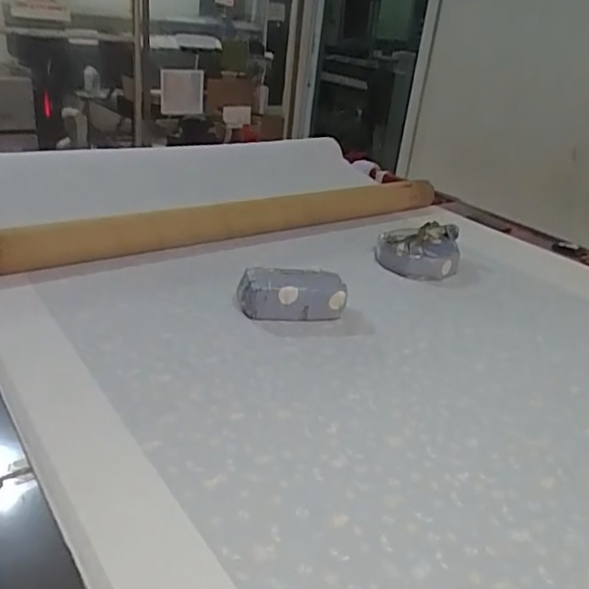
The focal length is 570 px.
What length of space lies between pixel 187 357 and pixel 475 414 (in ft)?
1.856

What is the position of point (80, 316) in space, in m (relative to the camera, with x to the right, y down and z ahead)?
(-0.452, 0.047, 1.202)

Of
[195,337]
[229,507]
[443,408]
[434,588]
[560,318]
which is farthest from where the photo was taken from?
[560,318]

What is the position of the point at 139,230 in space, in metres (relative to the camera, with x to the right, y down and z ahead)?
(-0.420, -0.172, 1.538)

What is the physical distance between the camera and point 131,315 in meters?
1.239

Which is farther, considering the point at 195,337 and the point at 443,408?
the point at 195,337

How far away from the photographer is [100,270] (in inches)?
55.99

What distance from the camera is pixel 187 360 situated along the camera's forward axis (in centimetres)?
112.7

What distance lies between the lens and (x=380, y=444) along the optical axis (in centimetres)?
94.8

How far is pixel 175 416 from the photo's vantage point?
3.154 feet

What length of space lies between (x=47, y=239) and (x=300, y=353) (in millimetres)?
730

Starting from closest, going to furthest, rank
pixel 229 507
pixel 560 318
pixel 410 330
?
1. pixel 229 507
2. pixel 410 330
3. pixel 560 318

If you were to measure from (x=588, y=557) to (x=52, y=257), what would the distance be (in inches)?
50.79

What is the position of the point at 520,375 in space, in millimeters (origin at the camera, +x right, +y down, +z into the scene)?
(485, 174, 1219)

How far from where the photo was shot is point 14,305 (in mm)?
1239

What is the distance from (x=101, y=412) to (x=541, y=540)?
0.715m

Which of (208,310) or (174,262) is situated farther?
(174,262)

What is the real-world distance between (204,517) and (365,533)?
0.222 metres

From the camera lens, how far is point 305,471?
869 millimetres

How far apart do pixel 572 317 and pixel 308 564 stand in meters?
1.120

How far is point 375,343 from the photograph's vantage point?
1.250 meters

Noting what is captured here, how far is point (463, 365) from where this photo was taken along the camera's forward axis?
48.18 inches

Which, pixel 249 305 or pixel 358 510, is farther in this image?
pixel 249 305
